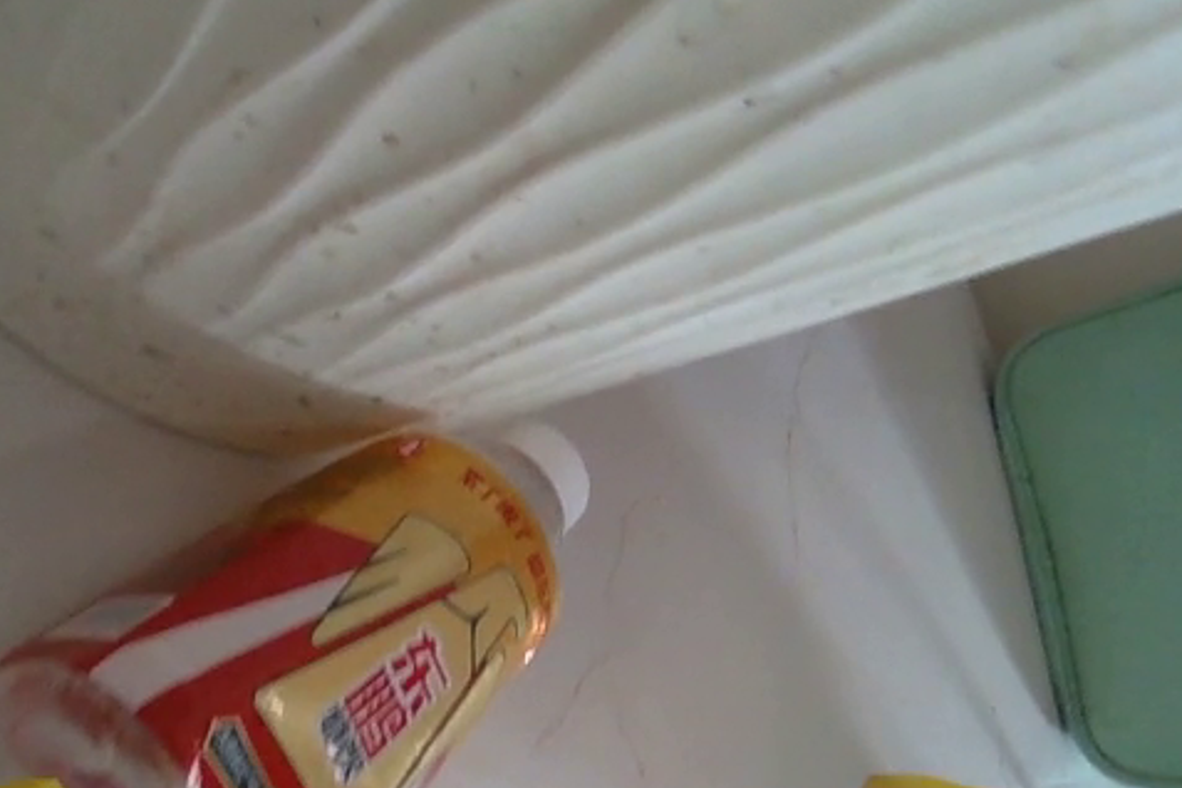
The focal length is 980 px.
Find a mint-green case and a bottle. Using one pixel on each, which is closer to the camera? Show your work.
Mint-green case: pixel (1121, 400), depth ≈ 51.2 cm
Bottle: pixel (244, 709), depth ≈ 13.8 cm
Comparison: 13.8 < 51.2
Answer: bottle
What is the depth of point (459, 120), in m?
0.112
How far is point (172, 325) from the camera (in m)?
0.168
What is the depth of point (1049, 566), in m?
0.529
